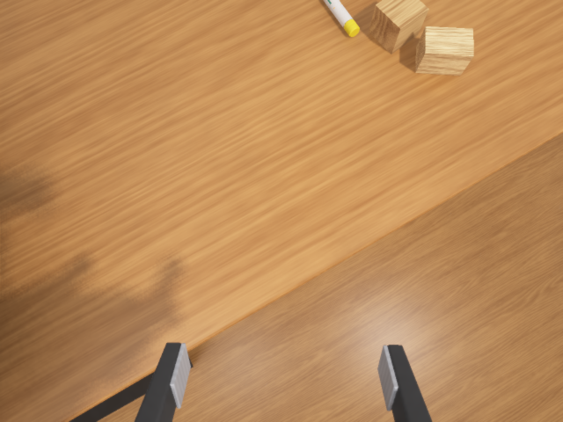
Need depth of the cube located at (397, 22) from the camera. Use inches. 14.1in.
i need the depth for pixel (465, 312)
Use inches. 43.9in.
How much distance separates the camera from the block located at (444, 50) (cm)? 35.3cm.
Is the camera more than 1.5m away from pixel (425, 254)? No.
